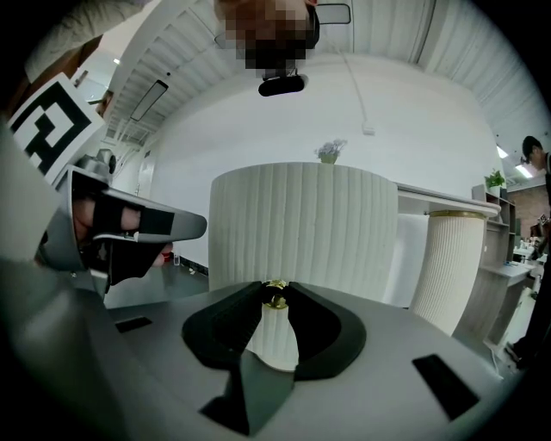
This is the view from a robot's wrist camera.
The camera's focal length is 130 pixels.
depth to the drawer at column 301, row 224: 110 millimetres
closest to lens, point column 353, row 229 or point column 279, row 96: point column 353, row 229
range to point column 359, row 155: 746 millimetres
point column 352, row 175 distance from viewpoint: 104 millimetres
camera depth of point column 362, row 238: 105 millimetres
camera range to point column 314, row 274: 107 millimetres
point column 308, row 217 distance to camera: 109 millimetres
